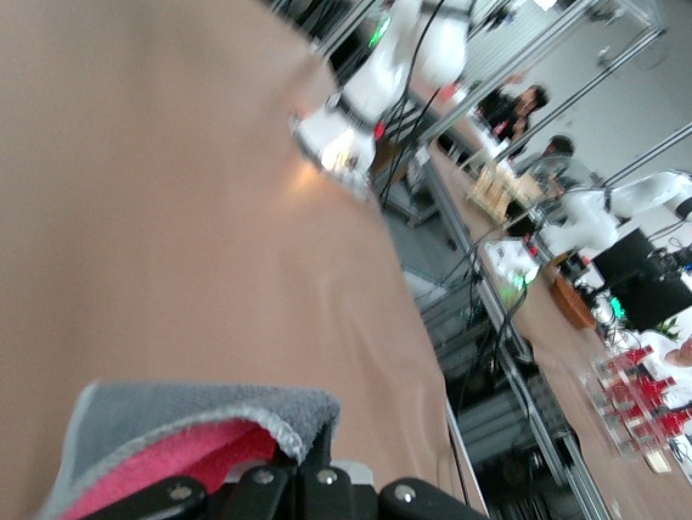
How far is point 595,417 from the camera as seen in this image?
5.311ft

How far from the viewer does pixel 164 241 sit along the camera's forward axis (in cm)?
61.4

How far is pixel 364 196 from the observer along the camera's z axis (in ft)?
3.976

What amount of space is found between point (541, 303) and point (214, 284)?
5.702ft

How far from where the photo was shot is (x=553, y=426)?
140.1 centimetres

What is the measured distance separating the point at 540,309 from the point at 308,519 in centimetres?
204.2

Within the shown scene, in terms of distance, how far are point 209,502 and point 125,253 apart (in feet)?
1.655

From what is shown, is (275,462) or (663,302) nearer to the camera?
(275,462)

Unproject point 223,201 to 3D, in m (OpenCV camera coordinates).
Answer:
(-0.200, -0.095, 0.761)

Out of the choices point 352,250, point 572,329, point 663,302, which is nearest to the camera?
point 352,250

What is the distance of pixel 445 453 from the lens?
80.1 centimetres

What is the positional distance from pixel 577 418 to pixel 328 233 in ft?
3.499

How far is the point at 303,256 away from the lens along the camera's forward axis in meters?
0.838

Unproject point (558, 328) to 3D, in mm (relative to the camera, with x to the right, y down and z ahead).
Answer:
(896, 287, 1997)

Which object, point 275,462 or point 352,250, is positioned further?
point 352,250

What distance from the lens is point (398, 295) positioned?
1.018m

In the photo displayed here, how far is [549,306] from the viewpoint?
209.6 centimetres
